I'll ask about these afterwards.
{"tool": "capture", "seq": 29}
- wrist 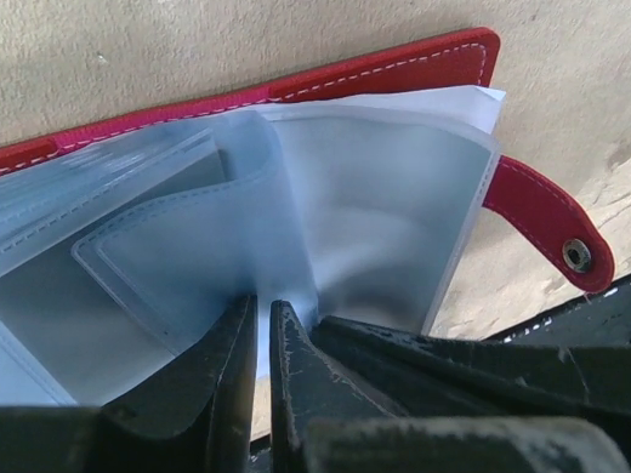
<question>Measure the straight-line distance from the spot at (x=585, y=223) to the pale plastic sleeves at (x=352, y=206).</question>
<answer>Around 6.3 centimeters</answer>
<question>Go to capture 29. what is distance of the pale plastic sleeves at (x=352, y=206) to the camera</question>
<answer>Around 13.8 centimeters</answer>
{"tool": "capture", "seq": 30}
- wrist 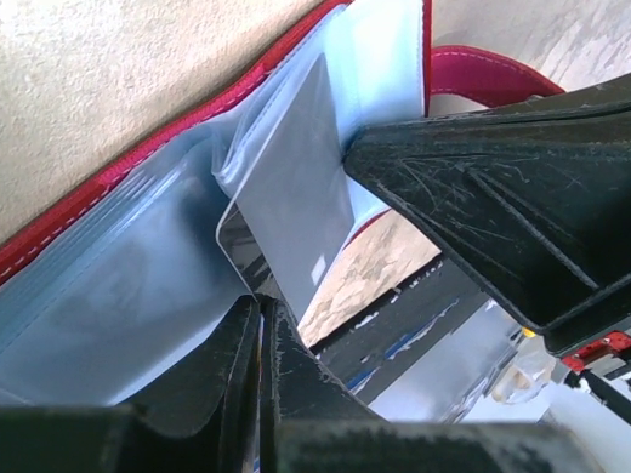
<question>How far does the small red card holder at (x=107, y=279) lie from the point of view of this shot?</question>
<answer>Around 11.3 centimeters</answer>
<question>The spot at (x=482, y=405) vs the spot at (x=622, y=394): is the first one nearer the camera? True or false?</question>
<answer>True</answer>
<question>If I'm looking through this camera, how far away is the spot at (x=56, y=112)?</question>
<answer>Around 9.1 centimeters</answer>
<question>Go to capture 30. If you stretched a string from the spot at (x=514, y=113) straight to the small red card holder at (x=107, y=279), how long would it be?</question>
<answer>Around 11.9 centimeters</answer>
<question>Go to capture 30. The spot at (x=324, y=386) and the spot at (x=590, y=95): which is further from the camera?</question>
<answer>The spot at (x=590, y=95)</answer>
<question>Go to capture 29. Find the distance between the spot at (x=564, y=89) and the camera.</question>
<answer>Around 15.7 centimeters</answer>
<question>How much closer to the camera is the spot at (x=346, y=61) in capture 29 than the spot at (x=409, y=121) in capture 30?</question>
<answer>4.4 centimeters</answer>
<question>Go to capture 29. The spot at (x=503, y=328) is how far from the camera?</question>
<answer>Around 26.8 centimeters</answer>
